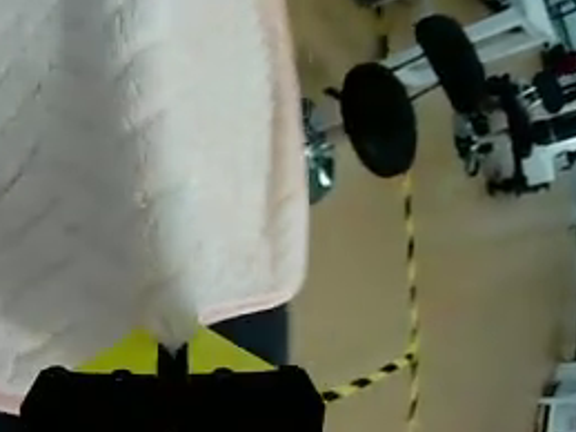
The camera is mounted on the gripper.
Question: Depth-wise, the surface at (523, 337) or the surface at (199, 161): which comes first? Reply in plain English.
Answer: The nearer one is the surface at (199, 161).

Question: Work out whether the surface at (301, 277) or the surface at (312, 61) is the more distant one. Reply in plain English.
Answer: The surface at (312, 61) is deeper.

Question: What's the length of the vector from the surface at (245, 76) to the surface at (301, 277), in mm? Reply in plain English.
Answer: About 165 mm apart.

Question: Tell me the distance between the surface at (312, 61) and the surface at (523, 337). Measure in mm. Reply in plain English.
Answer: Estimated: 2255 mm.

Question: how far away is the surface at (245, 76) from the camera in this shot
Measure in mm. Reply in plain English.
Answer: Somewhere near 363 mm.

